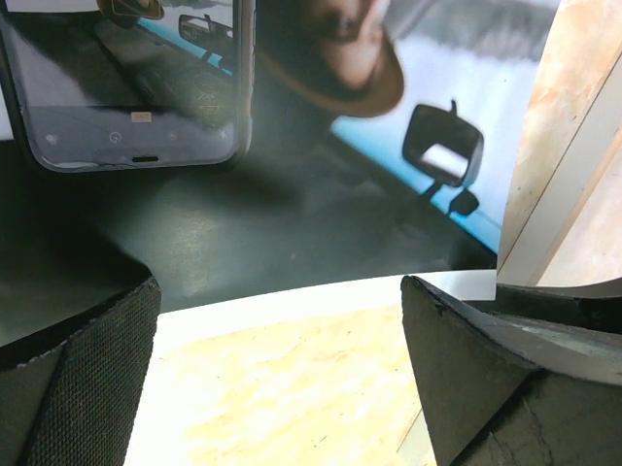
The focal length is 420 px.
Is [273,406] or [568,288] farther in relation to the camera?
[568,288]

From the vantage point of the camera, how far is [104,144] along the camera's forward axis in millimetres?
117

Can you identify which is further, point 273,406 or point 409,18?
point 273,406

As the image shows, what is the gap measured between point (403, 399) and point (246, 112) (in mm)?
249

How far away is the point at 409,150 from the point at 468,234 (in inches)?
3.15

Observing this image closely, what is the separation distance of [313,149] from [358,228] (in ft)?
0.161

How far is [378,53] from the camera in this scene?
0.515 feet

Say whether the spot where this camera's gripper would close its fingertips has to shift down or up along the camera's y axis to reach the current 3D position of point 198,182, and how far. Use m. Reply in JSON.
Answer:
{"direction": "up", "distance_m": 0.037}

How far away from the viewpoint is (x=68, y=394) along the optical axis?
0.268 ft

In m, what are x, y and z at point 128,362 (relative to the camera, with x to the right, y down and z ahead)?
(-0.052, 0.037, 0.115)

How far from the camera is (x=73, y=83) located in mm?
106

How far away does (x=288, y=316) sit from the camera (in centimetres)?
19.8

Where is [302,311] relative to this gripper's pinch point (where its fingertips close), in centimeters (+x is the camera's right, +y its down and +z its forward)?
(0.7, 1.8, 5.3)

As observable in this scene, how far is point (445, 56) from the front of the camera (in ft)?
0.576

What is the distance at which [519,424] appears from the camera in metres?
0.078

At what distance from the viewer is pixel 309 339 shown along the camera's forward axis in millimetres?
216

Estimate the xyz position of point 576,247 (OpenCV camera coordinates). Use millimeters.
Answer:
(218, 12, 362)

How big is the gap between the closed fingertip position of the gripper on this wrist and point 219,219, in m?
0.033

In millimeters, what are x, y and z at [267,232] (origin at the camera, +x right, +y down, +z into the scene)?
(-17, 0, 165)

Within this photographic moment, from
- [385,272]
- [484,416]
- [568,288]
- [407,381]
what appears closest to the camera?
[484,416]

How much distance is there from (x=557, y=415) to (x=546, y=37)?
203 millimetres

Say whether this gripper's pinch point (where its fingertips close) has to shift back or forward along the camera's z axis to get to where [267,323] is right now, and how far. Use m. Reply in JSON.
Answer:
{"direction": "forward", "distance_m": 0.043}

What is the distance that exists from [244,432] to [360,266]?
4.24 inches

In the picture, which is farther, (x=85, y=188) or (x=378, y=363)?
(x=378, y=363)

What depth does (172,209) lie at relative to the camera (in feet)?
0.453

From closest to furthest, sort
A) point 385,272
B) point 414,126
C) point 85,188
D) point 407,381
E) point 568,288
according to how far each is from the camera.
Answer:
point 85,188 → point 414,126 → point 385,272 → point 568,288 → point 407,381

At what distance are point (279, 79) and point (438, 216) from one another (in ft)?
0.392
